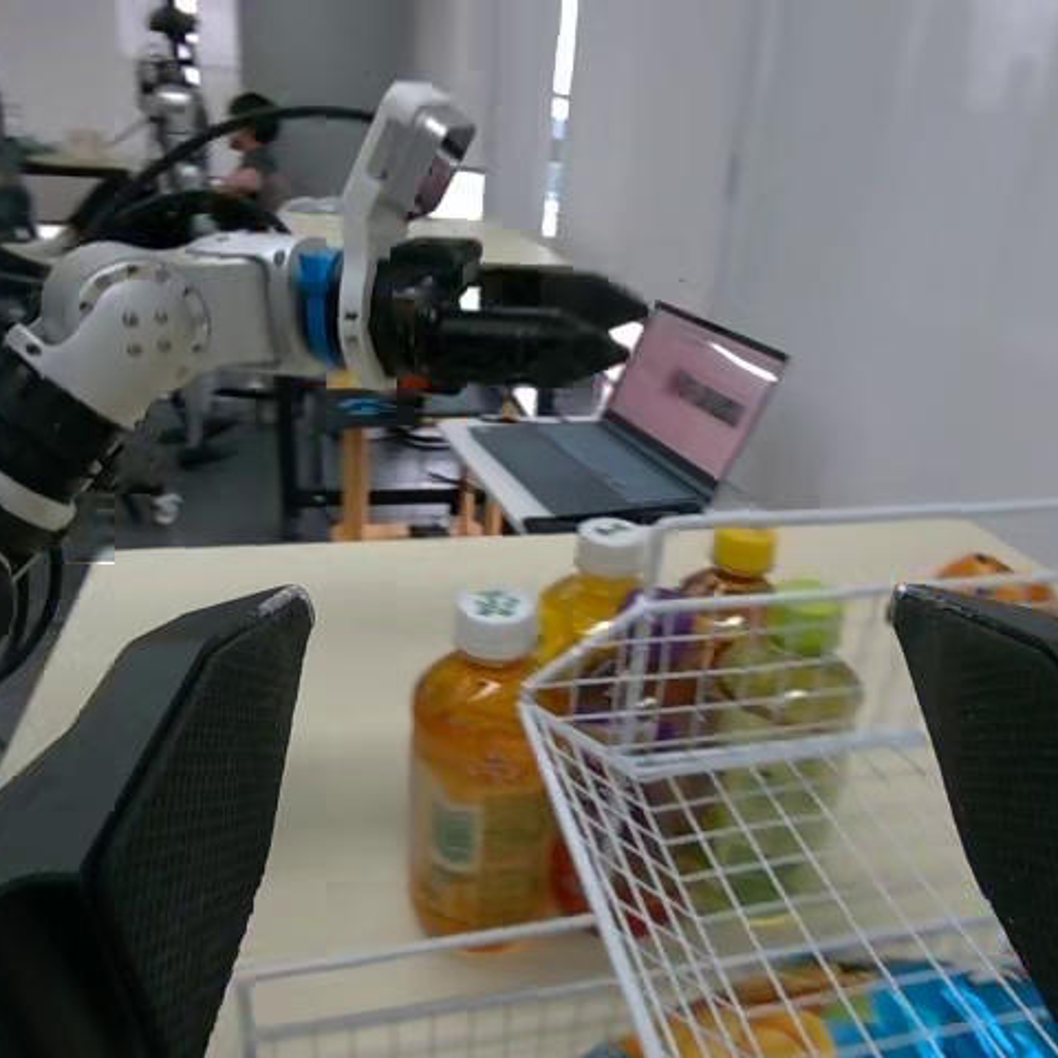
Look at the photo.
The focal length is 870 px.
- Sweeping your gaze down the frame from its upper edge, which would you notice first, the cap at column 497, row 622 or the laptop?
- the laptop
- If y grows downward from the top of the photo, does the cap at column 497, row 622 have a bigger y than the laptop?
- yes
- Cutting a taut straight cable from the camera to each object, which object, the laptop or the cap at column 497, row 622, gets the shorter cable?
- the cap
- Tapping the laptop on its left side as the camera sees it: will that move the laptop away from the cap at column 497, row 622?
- yes
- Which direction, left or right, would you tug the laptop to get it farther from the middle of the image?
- right
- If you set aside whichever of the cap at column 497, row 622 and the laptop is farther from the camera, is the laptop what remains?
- no
